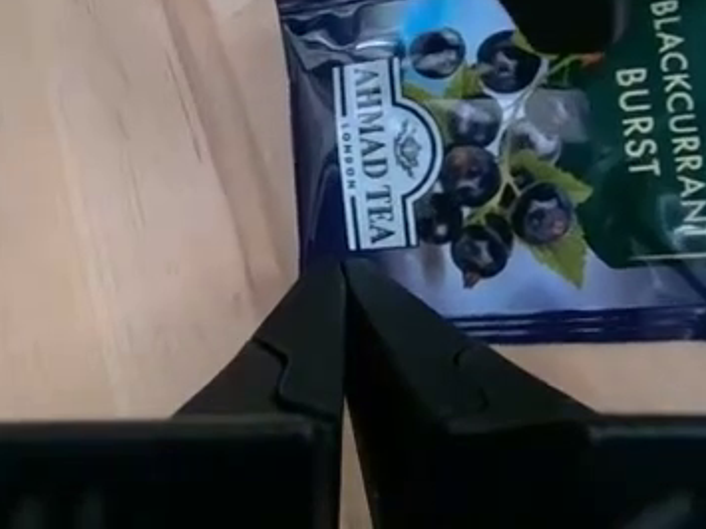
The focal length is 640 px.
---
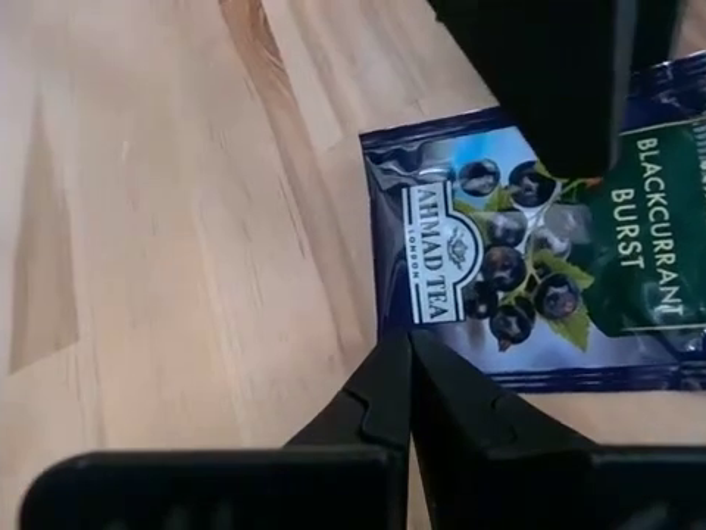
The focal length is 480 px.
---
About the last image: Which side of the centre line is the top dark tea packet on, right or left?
Right.
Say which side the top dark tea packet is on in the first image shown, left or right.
Right.
